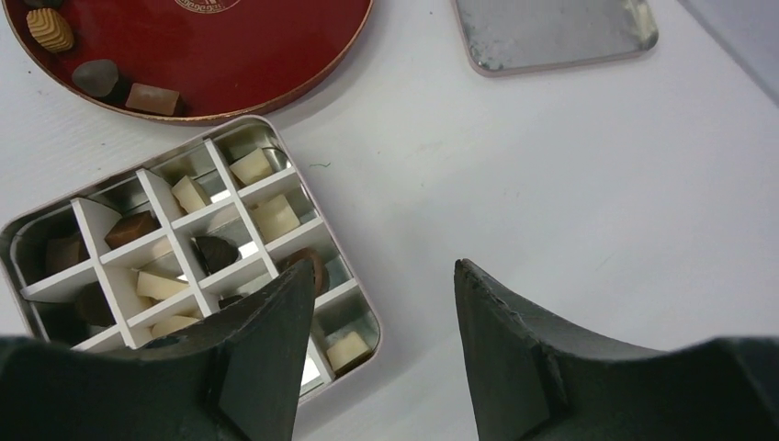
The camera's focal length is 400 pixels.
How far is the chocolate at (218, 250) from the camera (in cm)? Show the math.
True size: about 2.3 cm
Endpoints: (200, 256), (233, 246)
Apparent size = sqrt((233 - 200)^2 + (256 - 246)^2) = 34 px
Depth = focal length * true size / apparent size = 400 * 2.3 / 34 = 27.1 cm
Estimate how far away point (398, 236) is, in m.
0.312
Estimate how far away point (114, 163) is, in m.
0.308
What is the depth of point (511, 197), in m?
0.328
